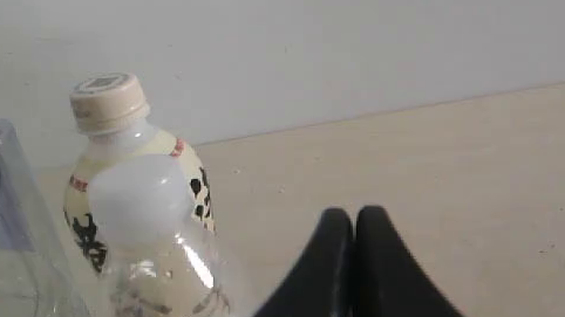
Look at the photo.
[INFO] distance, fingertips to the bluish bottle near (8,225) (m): 0.22
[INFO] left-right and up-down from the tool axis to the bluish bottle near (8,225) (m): 0.16 to the left, then 0.08 down
